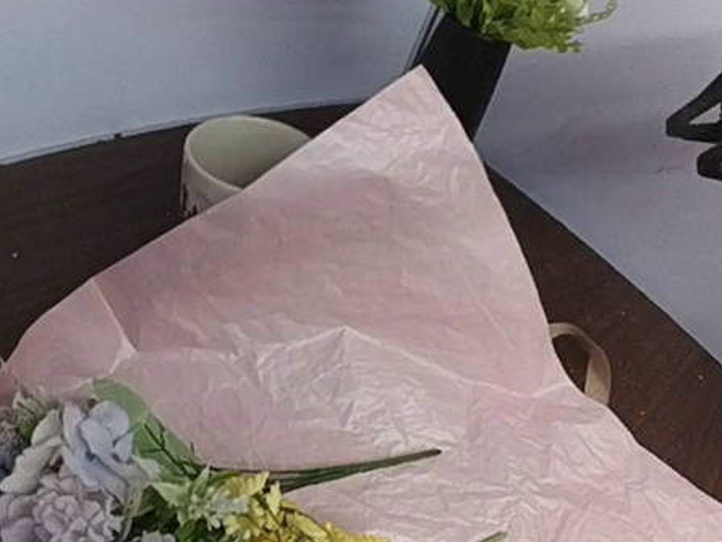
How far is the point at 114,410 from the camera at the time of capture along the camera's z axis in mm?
208

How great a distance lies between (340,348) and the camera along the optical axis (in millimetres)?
382

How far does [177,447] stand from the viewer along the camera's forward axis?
252mm

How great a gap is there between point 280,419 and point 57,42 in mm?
416

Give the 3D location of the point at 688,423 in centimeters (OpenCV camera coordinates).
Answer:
(33.5, 15.4, 47.3)

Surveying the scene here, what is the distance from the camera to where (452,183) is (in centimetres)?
34.1

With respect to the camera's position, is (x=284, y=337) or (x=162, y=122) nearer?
(x=284, y=337)

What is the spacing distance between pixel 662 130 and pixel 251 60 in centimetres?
53.2

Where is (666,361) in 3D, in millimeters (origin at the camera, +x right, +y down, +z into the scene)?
(342, 99, 540)

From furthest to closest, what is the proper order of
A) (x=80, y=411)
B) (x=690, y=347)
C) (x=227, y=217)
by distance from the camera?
1. (x=690, y=347)
2. (x=227, y=217)
3. (x=80, y=411)

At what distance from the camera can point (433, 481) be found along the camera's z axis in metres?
0.347

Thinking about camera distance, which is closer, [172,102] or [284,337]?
[284,337]

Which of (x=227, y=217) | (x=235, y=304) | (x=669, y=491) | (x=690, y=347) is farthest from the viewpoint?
(x=690, y=347)

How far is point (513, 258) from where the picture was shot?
1.244 ft

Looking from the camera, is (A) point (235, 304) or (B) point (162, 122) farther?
(B) point (162, 122)

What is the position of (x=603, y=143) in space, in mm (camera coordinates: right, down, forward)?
(329, -182, 688)

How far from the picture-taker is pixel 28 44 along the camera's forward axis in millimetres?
428

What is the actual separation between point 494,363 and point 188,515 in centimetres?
28.8

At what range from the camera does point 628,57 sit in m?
0.625

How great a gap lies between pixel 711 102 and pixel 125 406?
39.9 centimetres

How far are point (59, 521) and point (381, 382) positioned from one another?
0.250 m

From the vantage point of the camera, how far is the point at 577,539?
0.336 m

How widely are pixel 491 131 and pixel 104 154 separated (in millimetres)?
556
